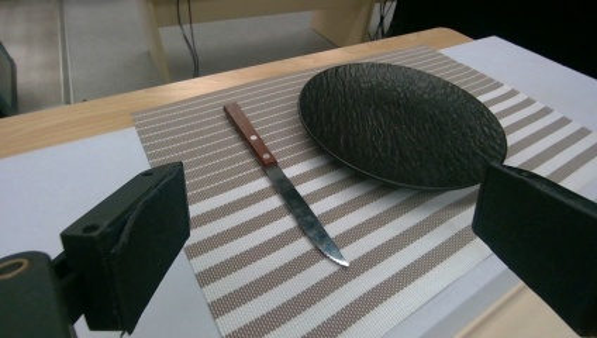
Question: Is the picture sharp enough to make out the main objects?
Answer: Yes, the main objects are reasonably clear, though the image is slightly soft.

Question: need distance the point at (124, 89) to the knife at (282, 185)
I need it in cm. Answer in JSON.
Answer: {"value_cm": 159.8}

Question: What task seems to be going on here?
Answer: Setting or clearing a table

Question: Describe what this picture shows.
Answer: A dark textured plate and a wooden-handled knife lie on a striped placemat on a table, with dark gripper fingers at the left and right edges.

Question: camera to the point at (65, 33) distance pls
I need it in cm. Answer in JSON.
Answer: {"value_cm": 193.4}

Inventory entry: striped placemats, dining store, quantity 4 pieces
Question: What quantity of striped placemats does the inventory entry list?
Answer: 4 pieces

